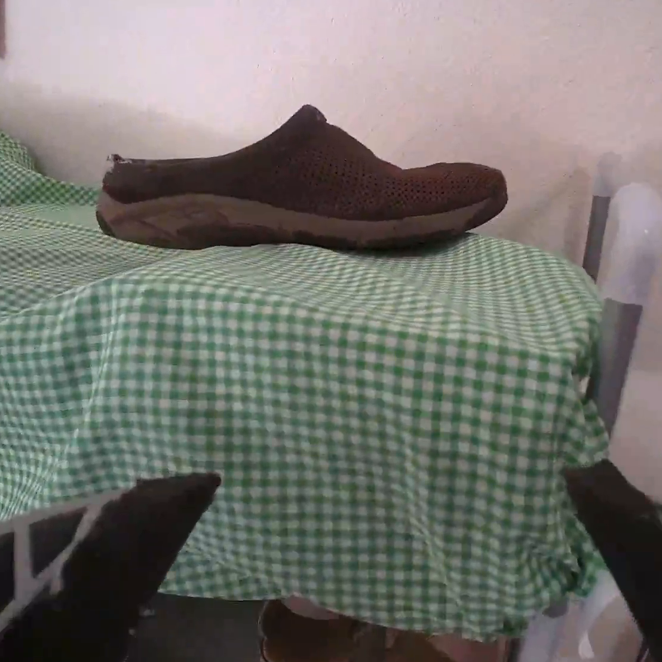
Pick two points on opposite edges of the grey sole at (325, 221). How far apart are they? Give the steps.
True span ≈ 23.6 cm
Endpoints: (98, 221), (485, 221)
Apparent span = 485 − 98 = 387 px
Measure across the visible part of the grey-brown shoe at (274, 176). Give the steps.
True span ≈ 24.5 cm
Endpoints: (106, 176), (504, 177)
Apparent span = √((504 − 106)² + (177 − 176)²) = 398 px
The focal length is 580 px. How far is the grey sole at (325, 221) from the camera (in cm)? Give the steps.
Distance = focal length × true span ÷ apparent span = 580 × 23.6 ÷ 387 = 35.4 cm
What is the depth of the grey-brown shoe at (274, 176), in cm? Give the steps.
Distance = focal length × true span ÷ apparent span = 580 × 24.5 ÷ 398 = 35.7 cm
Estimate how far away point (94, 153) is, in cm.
60.8
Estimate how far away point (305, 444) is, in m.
0.211
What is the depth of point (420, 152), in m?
0.496
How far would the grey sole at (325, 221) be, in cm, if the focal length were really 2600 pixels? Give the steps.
Distance = focal length × true span ÷ apparent span = 2600 × 23.6 ÷ 387 = 158.6 cm
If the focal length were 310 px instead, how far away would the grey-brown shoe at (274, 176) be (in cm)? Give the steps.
Distance = focal length × true span ÷ apparent span = 310 × 24.5 ÷ 398 = 19.1 cm
